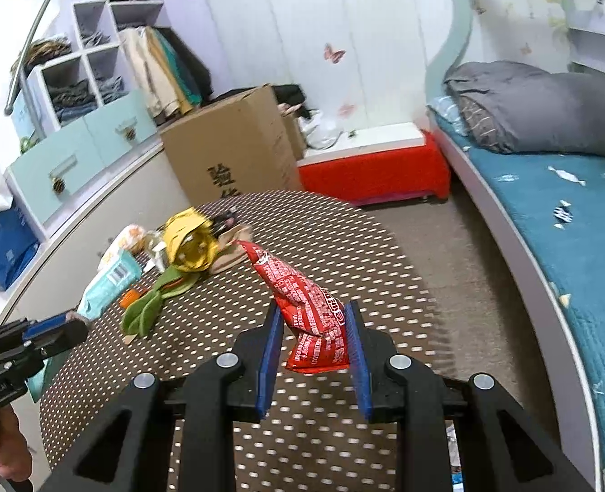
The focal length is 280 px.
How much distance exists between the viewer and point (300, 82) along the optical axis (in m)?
1.418

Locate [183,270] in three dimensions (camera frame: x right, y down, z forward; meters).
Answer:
(-0.148, 0.030, 0.326)

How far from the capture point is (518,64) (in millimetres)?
949

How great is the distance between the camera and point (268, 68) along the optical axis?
137.8cm

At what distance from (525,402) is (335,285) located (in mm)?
843

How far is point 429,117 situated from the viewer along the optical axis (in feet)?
4.597

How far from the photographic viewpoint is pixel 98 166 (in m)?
0.825

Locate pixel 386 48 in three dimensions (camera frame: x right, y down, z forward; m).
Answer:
(0.453, -1.089, 1.208)

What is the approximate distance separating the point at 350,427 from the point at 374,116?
1645 millimetres

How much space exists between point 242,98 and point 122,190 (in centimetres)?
55.5

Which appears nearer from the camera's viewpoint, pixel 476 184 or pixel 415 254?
pixel 476 184

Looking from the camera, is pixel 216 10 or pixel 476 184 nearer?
pixel 476 184

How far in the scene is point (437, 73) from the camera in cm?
121.2

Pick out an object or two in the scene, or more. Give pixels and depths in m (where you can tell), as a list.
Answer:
- red bench (372, 173): 1.362 m
- red snack wrapper (309, 318): 0.104 m
- cardboard box (232, 150): 1.024 m
- blue cover (585, 241)
- teal wrapper (107, 284): 0.175 m
- table (313, 436): 0.163 m

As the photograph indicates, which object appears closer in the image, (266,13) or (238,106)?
(238,106)

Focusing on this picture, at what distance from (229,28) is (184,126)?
32.28 inches

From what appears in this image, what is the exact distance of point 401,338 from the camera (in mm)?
203

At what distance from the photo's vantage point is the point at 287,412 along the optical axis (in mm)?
183
